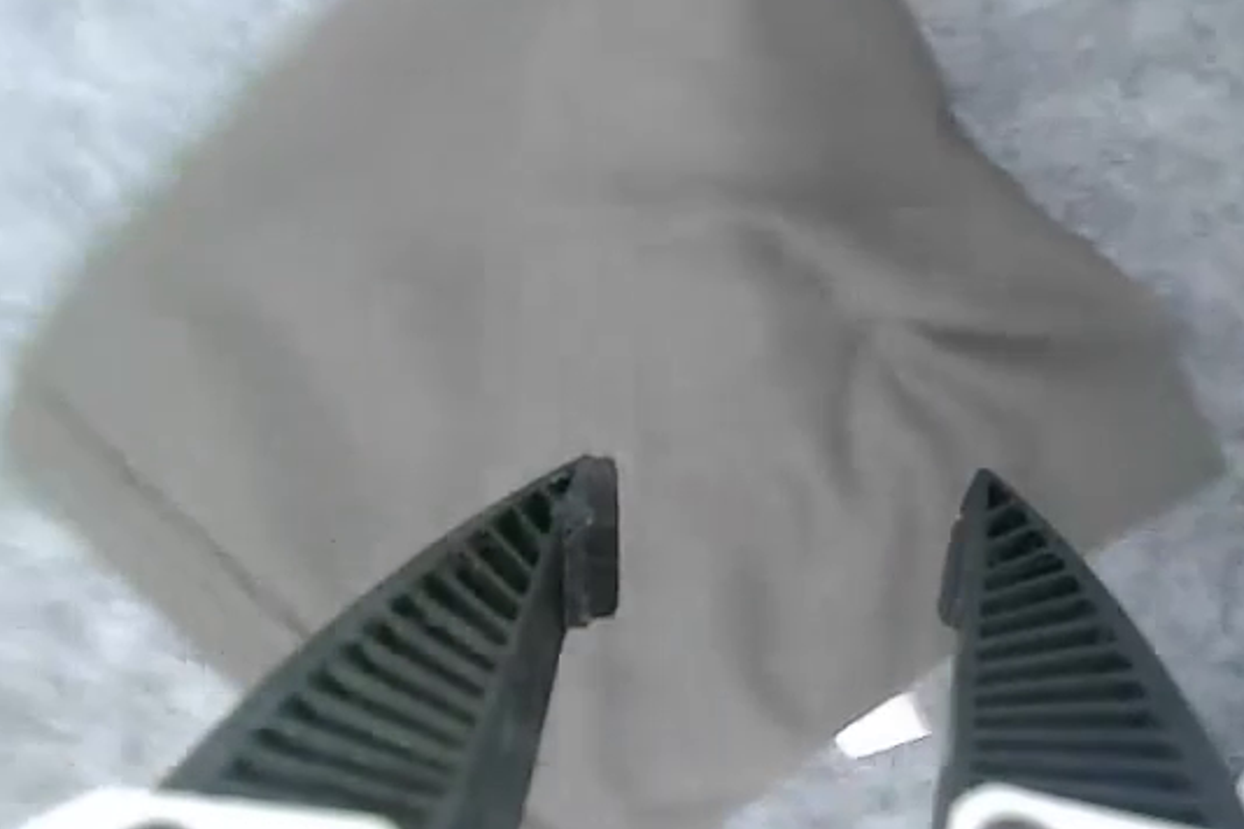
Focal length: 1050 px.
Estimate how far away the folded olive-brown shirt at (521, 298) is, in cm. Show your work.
True span ~ 18.0 cm
Edge pixels: (294, 42), (878, 701)
Apparent span = sqrt((878 - 294)**2 + (701 - 42)**2) = 881 px
Depth = focal length * true span / apparent span = 1050 * 18.0 / 881 = 21.5 cm
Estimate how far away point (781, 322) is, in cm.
21.1
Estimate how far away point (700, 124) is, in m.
0.20
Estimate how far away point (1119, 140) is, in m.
0.20
